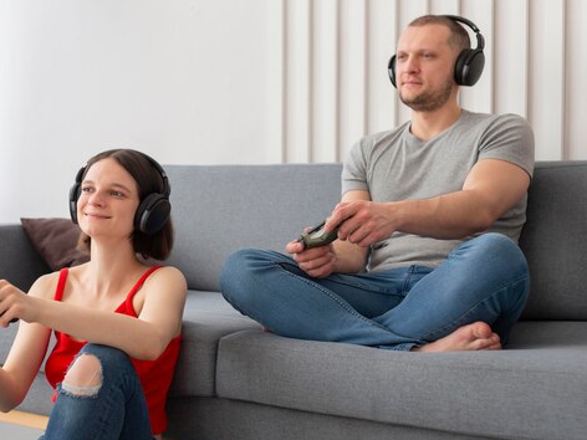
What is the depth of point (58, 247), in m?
2.85
